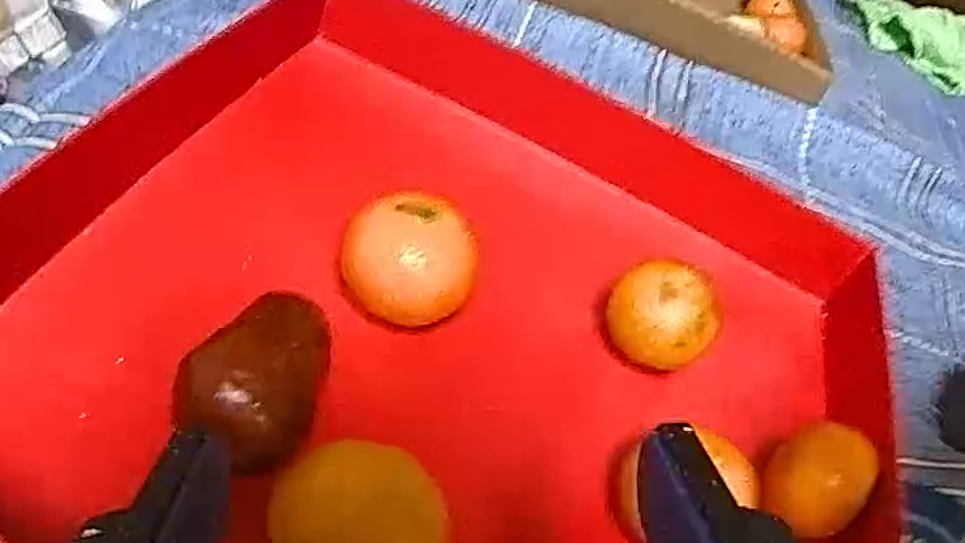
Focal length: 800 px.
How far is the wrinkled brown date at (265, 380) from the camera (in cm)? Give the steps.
True span ≈ 2.8 cm
Edge pixels: (209, 336), (312, 418)
Span in pixels = √((312 − 209)² + (418 − 336)²) = 132 px
Distance from the camera = focal length × true span ÷ span in pixels = 800 × 2.8 ÷ 132 = 17.0 cm
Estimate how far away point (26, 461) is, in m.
0.151
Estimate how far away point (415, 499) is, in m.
0.148
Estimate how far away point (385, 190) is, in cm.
25.5
